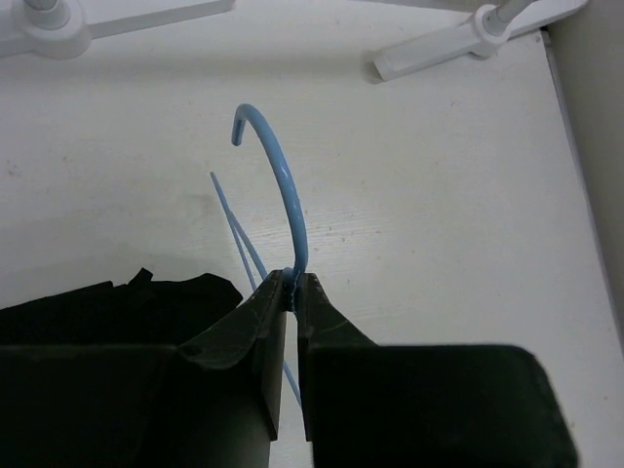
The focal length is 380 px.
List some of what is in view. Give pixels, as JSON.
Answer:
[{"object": "hanger", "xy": [289, 190]}]

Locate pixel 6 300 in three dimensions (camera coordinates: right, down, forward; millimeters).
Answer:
(-259, 52, 317)

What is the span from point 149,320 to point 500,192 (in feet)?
1.42

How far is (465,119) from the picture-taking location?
1.607ft

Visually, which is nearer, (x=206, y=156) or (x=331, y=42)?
(x=206, y=156)

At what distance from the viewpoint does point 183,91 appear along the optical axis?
39.2 centimetres

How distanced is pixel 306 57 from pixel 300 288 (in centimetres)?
38.7

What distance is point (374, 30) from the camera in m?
0.47

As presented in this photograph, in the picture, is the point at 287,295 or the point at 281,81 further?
the point at 281,81

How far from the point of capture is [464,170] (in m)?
0.47

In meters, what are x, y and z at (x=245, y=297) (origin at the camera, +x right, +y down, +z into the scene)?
(-0.068, 0.057, 0.375)

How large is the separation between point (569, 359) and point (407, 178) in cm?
30.5

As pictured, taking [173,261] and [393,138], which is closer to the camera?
[173,261]

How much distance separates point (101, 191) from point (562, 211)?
556mm

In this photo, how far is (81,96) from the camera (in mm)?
362

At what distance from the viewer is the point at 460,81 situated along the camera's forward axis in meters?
0.50

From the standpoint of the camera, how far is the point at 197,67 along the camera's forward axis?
1.313 ft

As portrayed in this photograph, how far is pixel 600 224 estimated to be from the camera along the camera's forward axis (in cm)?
53.0
